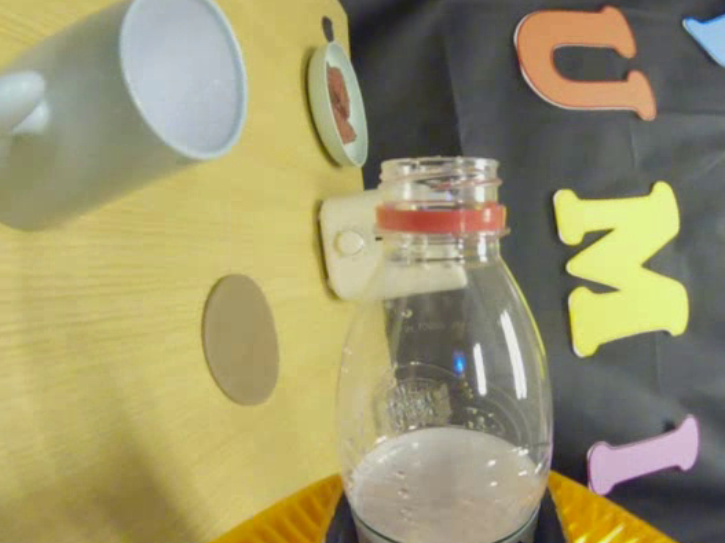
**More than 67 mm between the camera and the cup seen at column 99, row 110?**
yes

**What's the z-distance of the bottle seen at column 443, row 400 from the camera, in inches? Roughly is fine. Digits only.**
4

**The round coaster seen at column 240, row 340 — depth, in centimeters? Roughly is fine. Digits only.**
31

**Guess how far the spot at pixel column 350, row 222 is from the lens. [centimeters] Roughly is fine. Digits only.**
48

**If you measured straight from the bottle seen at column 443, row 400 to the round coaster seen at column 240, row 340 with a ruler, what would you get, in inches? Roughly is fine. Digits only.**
10

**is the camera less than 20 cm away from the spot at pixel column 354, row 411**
yes

